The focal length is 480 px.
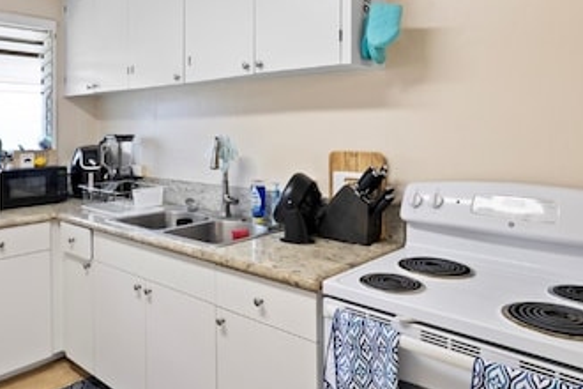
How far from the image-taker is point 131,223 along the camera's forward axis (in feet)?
8.08

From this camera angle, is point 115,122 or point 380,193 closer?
point 380,193

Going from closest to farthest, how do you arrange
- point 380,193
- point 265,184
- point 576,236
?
point 576,236, point 380,193, point 265,184

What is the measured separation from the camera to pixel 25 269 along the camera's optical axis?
2464mm

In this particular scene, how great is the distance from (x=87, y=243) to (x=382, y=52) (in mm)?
1686

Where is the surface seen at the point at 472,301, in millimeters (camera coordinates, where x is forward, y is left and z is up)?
(1456, -472, -276)

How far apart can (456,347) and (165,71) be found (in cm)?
185

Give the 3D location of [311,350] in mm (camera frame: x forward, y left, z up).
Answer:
(1613, -45, -476)

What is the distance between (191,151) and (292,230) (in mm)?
1108

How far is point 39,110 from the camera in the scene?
3070 mm

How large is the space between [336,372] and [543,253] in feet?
2.62

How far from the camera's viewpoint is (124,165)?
123 inches

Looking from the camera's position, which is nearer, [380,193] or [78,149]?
[380,193]

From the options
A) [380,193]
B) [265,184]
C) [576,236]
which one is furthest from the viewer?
[265,184]

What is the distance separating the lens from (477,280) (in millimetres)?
1654

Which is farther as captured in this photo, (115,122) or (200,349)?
(115,122)

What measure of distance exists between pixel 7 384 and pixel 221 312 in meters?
1.53

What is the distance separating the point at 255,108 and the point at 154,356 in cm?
127

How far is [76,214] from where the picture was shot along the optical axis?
2.54 meters

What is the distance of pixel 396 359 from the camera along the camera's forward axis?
139 centimetres

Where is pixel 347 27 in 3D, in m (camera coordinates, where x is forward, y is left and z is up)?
(1.80, -0.20, 0.64)

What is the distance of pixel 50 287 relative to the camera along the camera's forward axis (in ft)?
8.49

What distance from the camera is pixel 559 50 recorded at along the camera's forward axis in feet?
5.67
